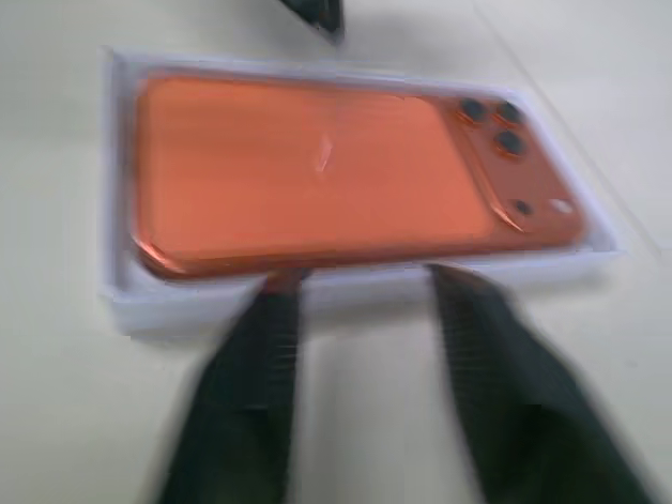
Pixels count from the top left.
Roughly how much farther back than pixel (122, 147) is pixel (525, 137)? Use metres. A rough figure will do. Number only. 0.06
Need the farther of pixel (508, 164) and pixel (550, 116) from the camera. pixel (550, 116)
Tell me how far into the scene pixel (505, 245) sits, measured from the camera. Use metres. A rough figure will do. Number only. 0.16
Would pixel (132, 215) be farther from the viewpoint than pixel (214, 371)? Yes
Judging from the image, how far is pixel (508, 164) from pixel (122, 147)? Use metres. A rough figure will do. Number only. 0.15
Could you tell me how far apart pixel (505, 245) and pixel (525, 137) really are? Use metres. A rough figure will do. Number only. 0.07
